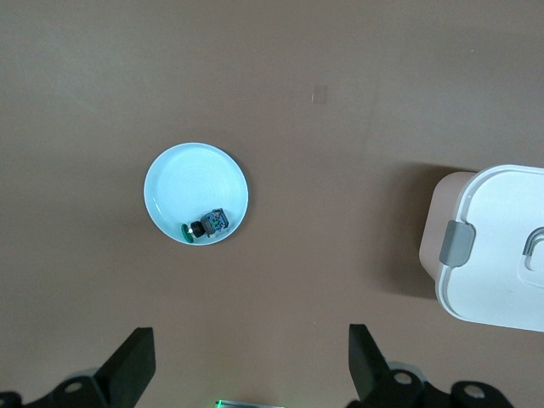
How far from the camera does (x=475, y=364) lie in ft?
2.206

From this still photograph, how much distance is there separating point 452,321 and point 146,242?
0.619 metres

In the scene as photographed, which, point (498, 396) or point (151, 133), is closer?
point (498, 396)

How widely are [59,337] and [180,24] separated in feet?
2.125

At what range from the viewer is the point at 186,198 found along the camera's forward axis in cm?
59.8

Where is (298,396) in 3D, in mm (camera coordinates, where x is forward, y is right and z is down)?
(693, 51, 401)

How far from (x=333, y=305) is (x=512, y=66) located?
20.58 inches

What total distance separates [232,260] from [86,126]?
354mm

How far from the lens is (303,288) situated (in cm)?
63.9

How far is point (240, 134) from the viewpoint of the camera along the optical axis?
575 mm

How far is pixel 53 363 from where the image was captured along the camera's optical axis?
680 mm

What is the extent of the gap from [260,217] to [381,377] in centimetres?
50.4

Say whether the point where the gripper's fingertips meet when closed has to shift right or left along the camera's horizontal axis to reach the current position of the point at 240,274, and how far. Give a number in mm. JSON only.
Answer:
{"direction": "left", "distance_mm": 56}

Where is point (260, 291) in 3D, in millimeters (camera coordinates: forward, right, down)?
(641, -28, 164)

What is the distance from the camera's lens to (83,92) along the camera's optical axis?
0.562m

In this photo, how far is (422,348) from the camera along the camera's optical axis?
0.665 meters

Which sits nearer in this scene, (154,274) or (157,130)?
(157,130)

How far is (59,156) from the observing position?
58.7 cm

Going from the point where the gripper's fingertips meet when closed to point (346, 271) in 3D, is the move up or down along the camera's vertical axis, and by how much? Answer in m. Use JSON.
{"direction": "down", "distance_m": 0.060}

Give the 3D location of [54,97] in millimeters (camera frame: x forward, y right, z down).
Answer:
(565, -381, -191)

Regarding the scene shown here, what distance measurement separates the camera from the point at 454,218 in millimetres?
461

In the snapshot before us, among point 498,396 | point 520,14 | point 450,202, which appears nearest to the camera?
point 498,396

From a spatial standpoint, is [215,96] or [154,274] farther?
[154,274]

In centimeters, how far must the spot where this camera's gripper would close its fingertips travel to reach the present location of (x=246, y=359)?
57.1

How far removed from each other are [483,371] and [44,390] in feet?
3.021

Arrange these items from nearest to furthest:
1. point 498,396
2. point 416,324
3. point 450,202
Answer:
point 498,396
point 450,202
point 416,324

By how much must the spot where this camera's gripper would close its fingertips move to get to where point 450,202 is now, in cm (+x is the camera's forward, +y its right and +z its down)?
(32.3, 27.1, -6.9)
